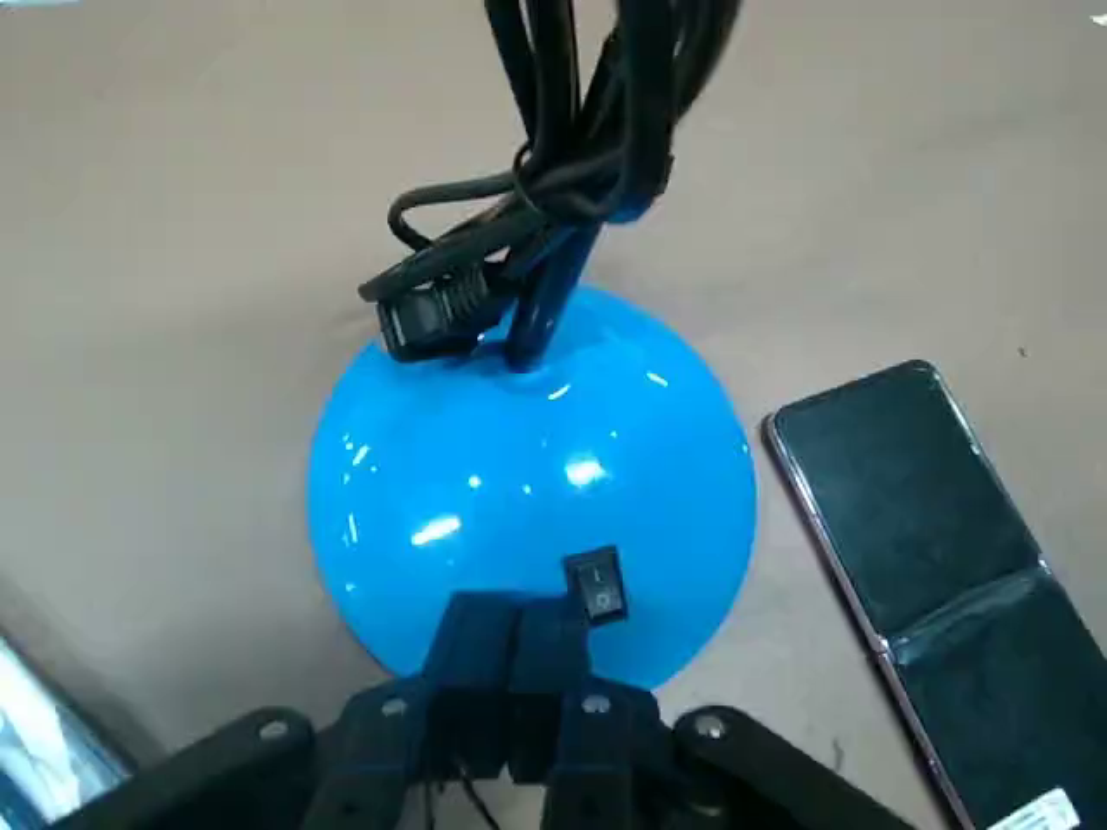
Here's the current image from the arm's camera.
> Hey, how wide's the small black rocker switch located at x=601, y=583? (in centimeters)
1.4 centimeters, roughly.
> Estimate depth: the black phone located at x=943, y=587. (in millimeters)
218 millimeters, roughly.
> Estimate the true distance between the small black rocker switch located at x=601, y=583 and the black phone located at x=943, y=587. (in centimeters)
Roughly 12.5 centimeters.
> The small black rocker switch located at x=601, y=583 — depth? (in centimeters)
17.3 centimeters from the camera.
